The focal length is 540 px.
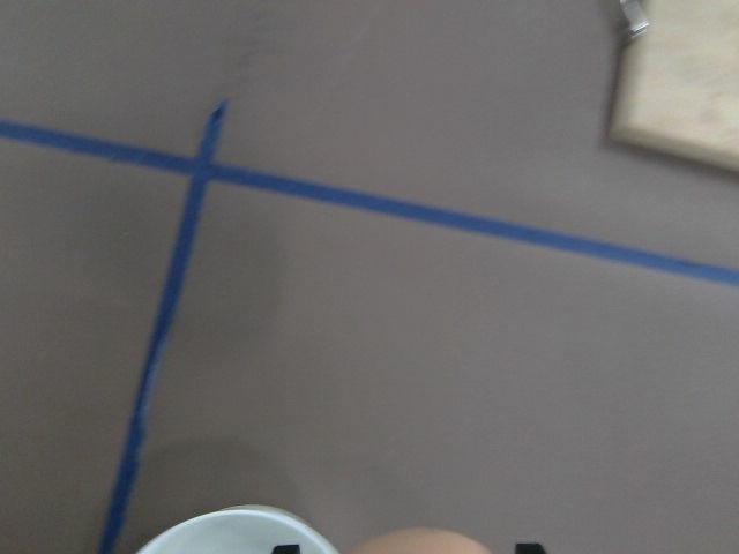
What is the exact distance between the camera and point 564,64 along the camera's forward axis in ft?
1.08

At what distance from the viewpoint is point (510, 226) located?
31.8 centimetres

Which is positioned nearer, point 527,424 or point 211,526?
point 211,526

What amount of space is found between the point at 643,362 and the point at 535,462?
8.9 centimetres

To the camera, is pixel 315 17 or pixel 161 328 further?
pixel 315 17

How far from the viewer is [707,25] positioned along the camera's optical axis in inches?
12.90

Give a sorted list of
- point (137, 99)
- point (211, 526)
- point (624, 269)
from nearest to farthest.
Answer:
1. point (211, 526)
2. point (137, 99)
3. point (624, 269)

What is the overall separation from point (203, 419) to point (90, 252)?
4.31 inches

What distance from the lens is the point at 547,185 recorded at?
322mm

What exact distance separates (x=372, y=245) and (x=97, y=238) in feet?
0.49

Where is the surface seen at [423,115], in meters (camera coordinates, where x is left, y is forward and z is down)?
(-0.031, 0.317, -0.097)

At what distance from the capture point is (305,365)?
0.30 metres

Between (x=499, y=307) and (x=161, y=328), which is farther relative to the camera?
(x=499, y=307)

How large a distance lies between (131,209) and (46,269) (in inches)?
2.14

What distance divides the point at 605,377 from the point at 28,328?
0.32 m

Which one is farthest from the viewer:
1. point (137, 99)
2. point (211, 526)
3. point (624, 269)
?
point (624, 269)

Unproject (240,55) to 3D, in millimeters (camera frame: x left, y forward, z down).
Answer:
(74, 308, -129)

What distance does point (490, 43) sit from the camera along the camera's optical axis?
0.33 meters

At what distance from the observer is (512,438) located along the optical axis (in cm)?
30.9

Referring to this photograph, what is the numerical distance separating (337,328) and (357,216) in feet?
0.21

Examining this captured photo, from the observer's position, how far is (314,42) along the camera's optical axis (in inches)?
12.33

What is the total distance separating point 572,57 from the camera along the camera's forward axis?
33.0 centimetres

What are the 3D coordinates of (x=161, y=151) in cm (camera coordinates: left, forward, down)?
(11.6, 29.9, -7.2)
